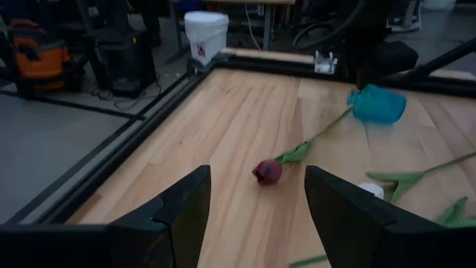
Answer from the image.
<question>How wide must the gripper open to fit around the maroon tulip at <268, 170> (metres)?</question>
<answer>0.041 metres</answer>
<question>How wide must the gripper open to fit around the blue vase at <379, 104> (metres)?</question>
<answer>0.071 metres</answer>
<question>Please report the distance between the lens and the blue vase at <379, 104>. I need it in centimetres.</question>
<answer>45.4 centimetres</answer>
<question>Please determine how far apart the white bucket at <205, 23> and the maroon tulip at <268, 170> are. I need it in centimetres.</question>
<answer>222.4 centimetres</answer>
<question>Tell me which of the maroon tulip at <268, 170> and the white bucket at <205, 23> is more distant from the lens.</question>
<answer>the white bucket</answer>
